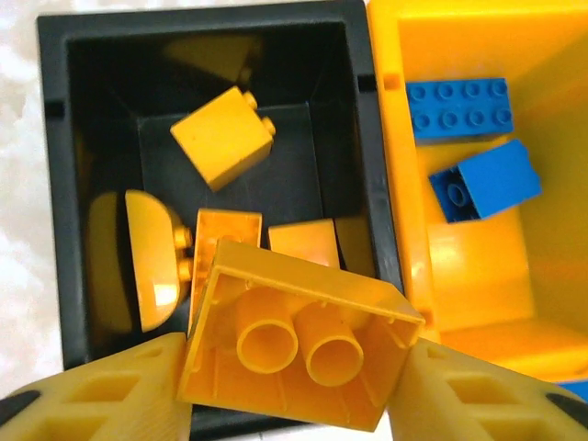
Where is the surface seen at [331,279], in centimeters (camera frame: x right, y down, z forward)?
(1.0, 1.3, 8.6)

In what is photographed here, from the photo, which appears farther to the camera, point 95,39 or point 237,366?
point 95,39

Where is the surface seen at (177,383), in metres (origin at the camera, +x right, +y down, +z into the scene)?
(-0.024, 0.035, 0.078)

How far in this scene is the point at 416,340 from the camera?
81 mm

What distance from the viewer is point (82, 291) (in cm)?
12.1

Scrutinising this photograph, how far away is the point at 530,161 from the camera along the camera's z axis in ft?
0.675

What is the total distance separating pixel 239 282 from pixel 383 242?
67mm

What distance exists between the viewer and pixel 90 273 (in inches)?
4.96

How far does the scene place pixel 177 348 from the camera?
0.082 meters

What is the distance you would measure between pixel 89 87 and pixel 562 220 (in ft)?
0.772

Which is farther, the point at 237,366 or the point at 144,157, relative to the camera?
the point at 144,157

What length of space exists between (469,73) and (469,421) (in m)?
0.188

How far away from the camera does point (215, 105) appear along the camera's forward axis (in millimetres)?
173

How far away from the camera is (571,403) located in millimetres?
61

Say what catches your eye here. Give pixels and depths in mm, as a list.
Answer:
- orange bin (478, 37): 155 mm
- black bin (55, 184): 122 mm

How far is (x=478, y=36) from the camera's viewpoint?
6.10 inches

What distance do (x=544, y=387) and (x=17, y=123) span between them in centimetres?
25.1

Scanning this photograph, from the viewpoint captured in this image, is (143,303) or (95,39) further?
(143,303)
